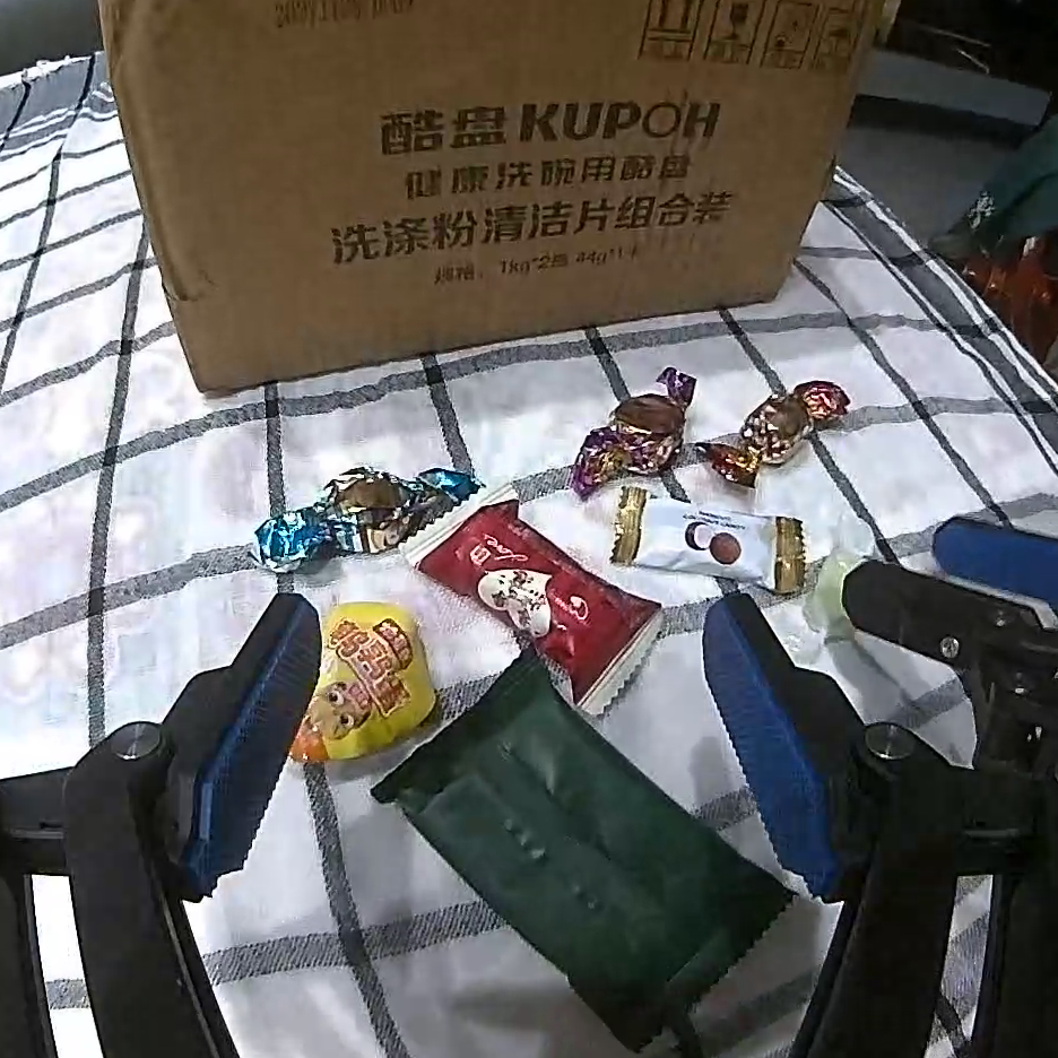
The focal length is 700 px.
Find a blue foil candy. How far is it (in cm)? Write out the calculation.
Location: (365, 512)
Endpoints: (256, 533), (479, 486)
Span in the image = √((479 - 256)² + (533 - 486)²) = 228 px
Physical span ≈ 6.4 cm
Depth = focal length × physical span / span in the image = 700 × 6.4 / 228 = 19.6 cm
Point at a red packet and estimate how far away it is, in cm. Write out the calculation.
Location: (485, 553)
Endpoints: (451, 513), (636, 670)
Span in the image = √((636 - 451)² + (670 - 513)²) = 243 px
Physical span ≈ 6.3 cm
Depth = focal length × physical span / span in the image = 700 × 6.3 / 243 = 18.1 cm
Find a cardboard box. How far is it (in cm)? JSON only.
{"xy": [416, 109], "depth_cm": 16.6}
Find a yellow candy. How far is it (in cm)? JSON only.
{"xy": [372, 695], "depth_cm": 15.0}
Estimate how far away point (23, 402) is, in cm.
21.5
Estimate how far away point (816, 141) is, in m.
0.214
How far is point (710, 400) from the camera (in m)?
0.240
